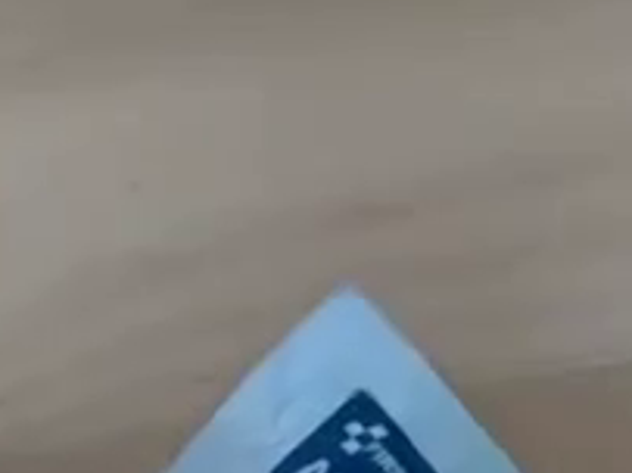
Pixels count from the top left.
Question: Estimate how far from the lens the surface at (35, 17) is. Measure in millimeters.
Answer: 112 mm

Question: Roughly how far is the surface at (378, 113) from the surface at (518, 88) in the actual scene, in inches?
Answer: 0.6 in

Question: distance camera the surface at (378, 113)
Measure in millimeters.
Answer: 109 mm

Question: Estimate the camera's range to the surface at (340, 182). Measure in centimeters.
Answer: 10.8 cm

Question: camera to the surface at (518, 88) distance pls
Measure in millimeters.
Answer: 108 mm

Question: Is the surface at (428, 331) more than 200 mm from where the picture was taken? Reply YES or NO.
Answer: NO

